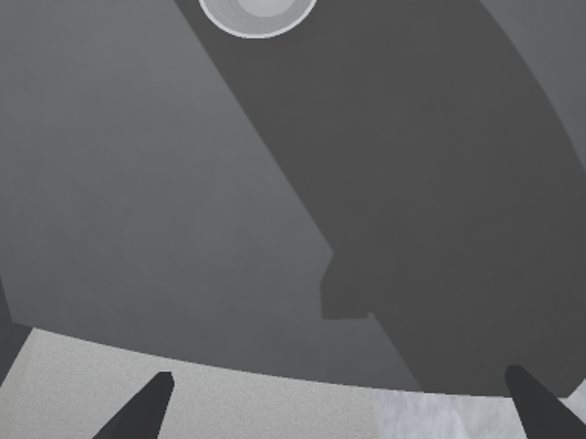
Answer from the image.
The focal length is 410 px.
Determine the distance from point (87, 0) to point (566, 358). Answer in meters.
0.881 m.
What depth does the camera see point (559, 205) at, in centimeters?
44.1 cm.
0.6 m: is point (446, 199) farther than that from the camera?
No.
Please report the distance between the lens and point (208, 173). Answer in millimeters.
429 mm.
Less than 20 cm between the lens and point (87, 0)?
No.
